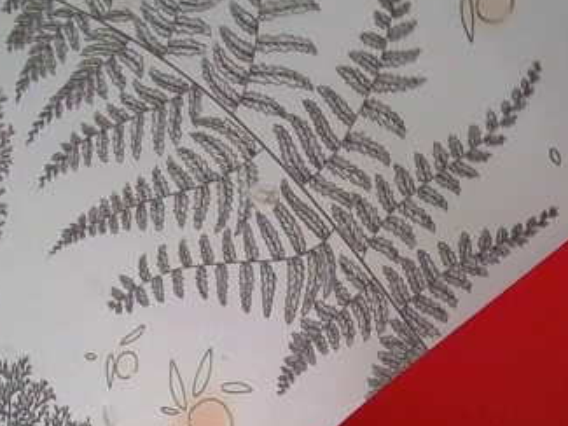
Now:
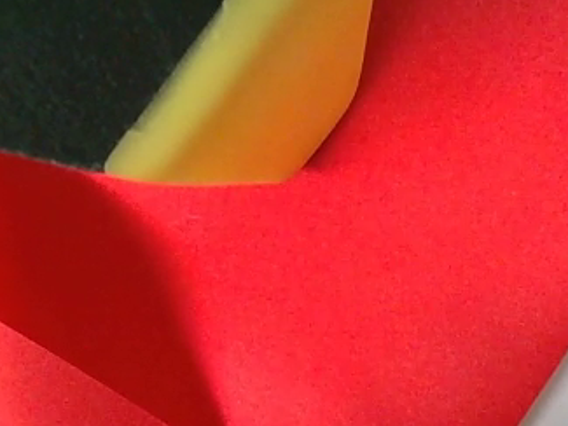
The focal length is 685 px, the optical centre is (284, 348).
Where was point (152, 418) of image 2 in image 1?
out of view
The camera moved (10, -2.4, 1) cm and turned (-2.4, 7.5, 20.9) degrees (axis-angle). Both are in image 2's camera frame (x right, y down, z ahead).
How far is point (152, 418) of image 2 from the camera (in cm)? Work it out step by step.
In image 1: out of view, so can't triangulate
Estimated depth ≈ 9.3 cm
